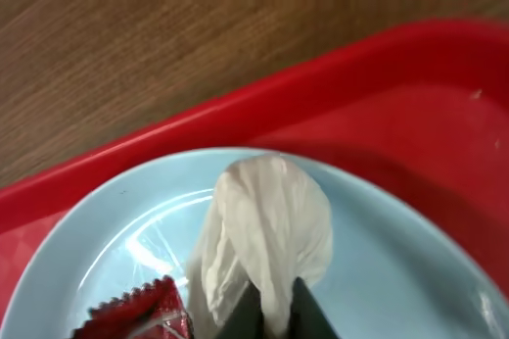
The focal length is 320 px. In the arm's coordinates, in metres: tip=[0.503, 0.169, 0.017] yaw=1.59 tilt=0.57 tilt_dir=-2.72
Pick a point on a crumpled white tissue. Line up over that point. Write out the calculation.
Crumpled white tissue: pixel (264, 229)
Where the gripper would land: (290, 276)
Offset right in the picture ≈ -0.002 m
Offset up in the picture ≈ 0.019 m
Picture right, in the arm's axes = (cos(yaw), sin(yaw)) = (cos(1.59), sin(1.59)) = (-0.019, 1.000)
Picture up, in the arm's axes = (-sin(yaw), cos(yaw)) = (-1.000, -0.019)
Move = offset right × picture right + offset up × picture up = -0.002 × (-0.019, 1.000) + 0.019 × (-1.000, -0.019) = (-0.019, -0.002) m
Goal = tip + move = (0.503, 0.169) + (-0.019, -0.002) = (0.484, 0.167) m
Distance to move = √((-0.019)² + (-0.002)²) = 0.019 m
Lined up to begin with (within 0.02 m)? 0.019 < 0.02, so yes
